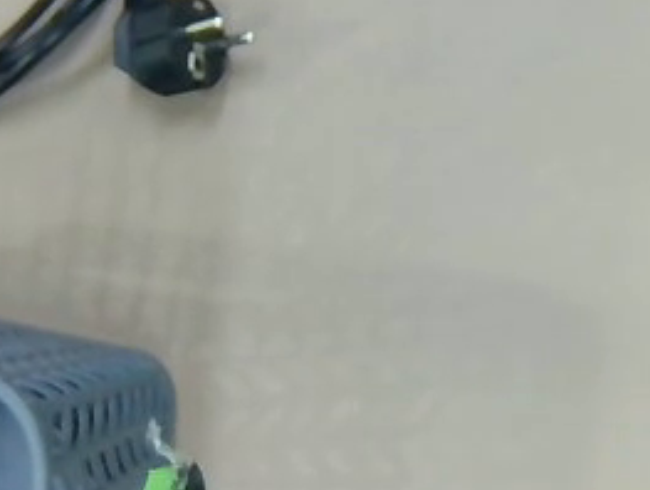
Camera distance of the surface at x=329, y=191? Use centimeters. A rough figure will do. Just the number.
34
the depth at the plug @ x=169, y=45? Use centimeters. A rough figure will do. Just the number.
32
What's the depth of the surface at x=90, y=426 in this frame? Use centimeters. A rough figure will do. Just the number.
27
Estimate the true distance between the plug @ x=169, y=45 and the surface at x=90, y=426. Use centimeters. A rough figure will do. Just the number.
14
